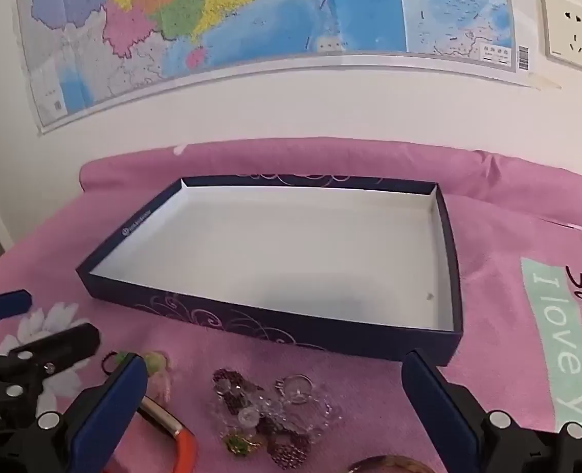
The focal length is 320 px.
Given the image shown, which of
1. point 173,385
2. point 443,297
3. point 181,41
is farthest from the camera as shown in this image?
point 181,41

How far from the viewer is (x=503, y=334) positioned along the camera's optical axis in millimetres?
167

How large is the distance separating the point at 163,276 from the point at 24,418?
0.638 feet

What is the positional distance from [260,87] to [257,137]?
0.238 ft

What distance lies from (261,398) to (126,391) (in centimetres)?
8.7

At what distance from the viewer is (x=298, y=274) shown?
0.239 meters

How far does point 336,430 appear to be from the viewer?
13.6 centimetres

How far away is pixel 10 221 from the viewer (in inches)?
35.50

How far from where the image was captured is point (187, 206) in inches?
14.40

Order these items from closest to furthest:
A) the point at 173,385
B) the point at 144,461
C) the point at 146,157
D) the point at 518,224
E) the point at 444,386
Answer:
the point at 444,386
the point at 144,461
the point at 173,385
the point at 518,224
the point at 146,157

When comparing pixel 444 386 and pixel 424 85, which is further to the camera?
pixel 424 85

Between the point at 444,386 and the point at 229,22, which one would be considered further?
the point at 229,22

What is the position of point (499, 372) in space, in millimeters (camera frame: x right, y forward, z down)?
(128, 145, 77)

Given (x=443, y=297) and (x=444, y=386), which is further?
(x=443, y=297)

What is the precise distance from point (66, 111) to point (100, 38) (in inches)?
7.97

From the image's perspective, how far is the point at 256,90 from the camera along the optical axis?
38.7 cm

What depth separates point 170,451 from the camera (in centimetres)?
12.9

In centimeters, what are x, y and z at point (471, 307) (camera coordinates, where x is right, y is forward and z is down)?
(12.9, 19.2, 4.7)

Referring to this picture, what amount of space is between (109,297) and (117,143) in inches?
15.80

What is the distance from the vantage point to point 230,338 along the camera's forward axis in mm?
195

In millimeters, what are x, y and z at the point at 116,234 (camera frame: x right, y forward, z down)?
(-172, 276, -5)

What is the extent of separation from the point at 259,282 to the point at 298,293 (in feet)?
0.112

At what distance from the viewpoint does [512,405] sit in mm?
124
